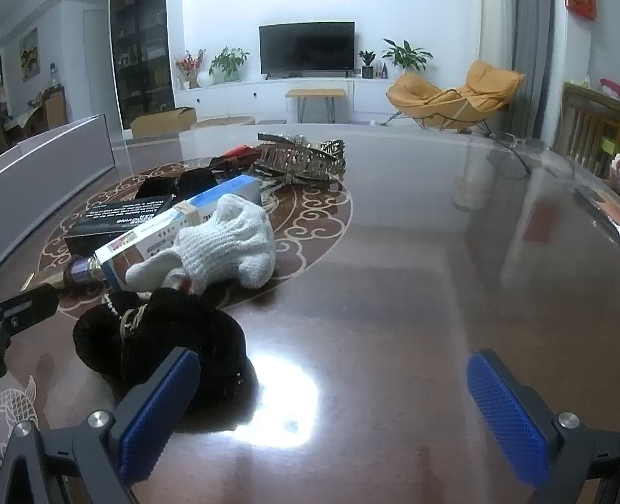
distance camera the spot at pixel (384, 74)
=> Approximately 102.5 in.
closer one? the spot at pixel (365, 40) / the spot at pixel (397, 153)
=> The spot at pixel (397, 153).
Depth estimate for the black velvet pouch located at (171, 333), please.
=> Approximately 5.4 in.
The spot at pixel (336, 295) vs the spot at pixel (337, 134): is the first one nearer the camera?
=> Yes.
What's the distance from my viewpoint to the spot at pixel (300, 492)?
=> Approximately 4.2 in.
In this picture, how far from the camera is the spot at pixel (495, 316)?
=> Approximately 7.1 in.
